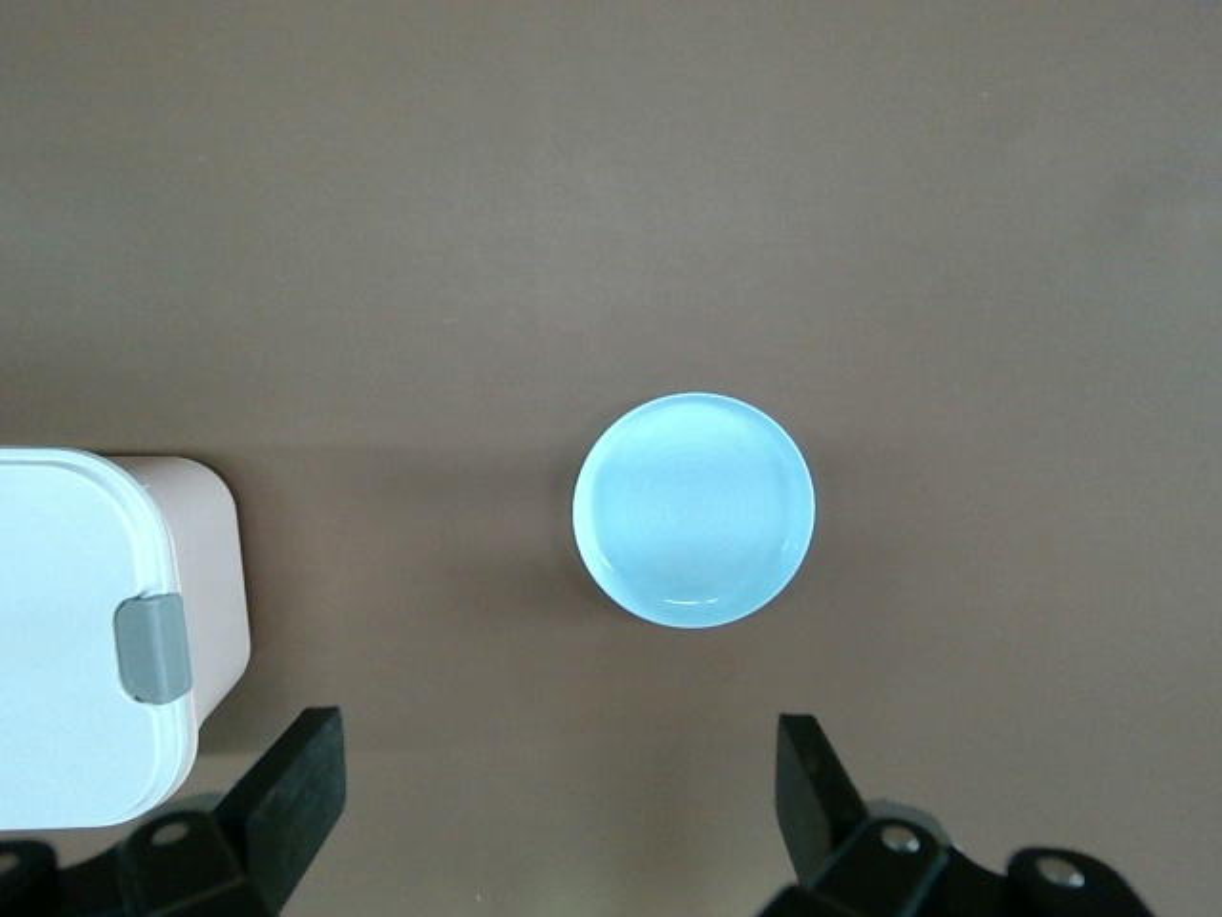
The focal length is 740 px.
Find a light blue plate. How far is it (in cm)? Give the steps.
Position in the image: (695, 511)
Edge pixels: (573, 510), (816, 510)
Apparent size = 816 - 573 = 243 px
Actual size ≈ 18.5 cm
Distance = focal length × actual size / apparent size = 740 × 18.5 / 243 = 56.3 cm
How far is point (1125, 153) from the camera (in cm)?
53.4
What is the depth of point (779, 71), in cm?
52.4
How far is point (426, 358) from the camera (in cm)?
55.7
